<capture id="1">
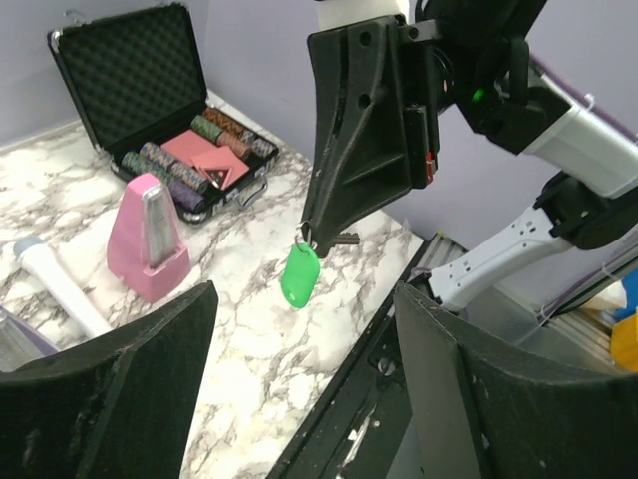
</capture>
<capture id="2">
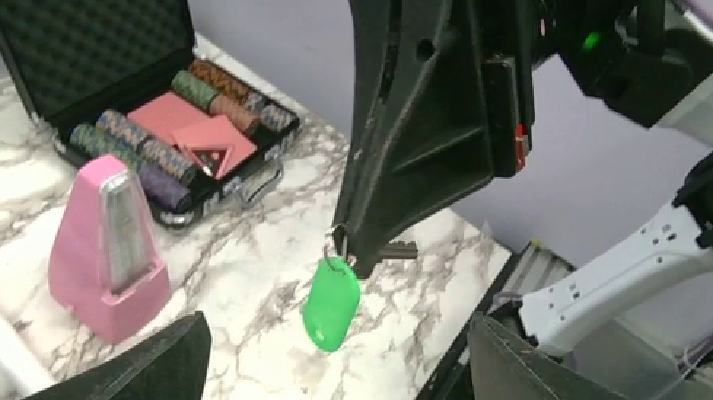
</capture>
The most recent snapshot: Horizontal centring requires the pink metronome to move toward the right.
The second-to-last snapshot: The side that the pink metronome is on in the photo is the left.
